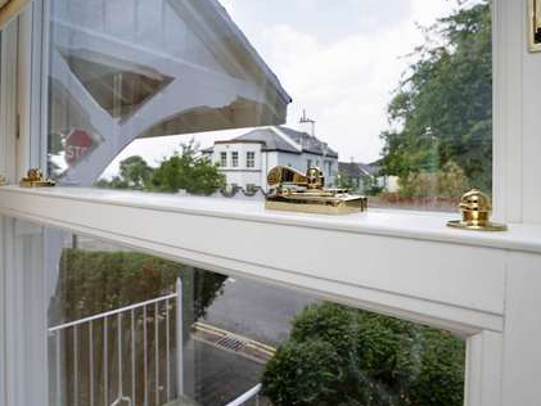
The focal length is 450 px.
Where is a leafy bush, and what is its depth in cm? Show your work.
Pixel: (122, 282)
Edges: (58, 283), (224, 280)
Size in the image = sqrt((224 - 58)^2 + (283 - 280)^2) = 166 px
Real size ≈ 150.0 cm
Distance from the camera = focal length * real size / size in the image = 450 * 150.0 / 166 = 406.6 cm
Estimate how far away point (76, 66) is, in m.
4.512
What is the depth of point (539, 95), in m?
1.719
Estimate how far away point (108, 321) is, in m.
4.203
